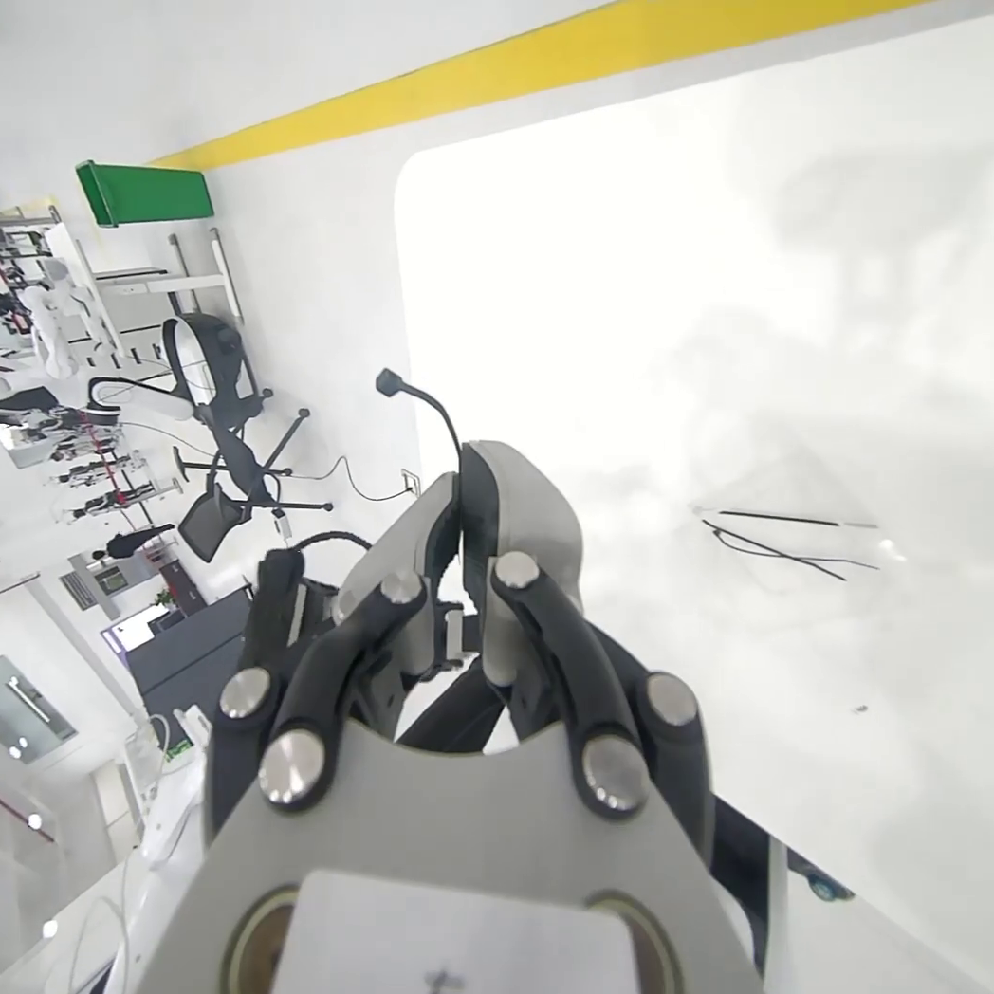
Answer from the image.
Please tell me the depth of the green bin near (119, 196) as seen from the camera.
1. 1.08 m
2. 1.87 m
2
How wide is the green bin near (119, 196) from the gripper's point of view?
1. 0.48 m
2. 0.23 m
2
